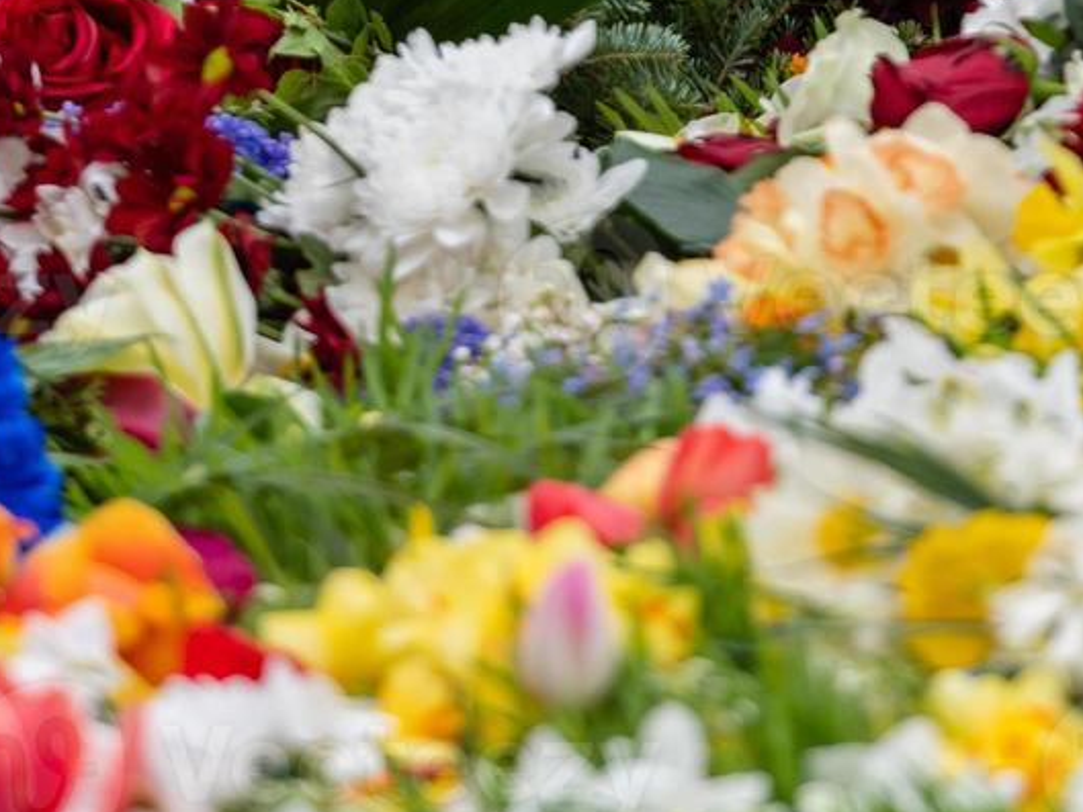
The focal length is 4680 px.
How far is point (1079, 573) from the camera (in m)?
1.06
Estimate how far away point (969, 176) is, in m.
1.23
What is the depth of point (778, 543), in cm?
109.5
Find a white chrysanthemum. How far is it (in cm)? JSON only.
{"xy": [455, 181], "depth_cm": 124.2}
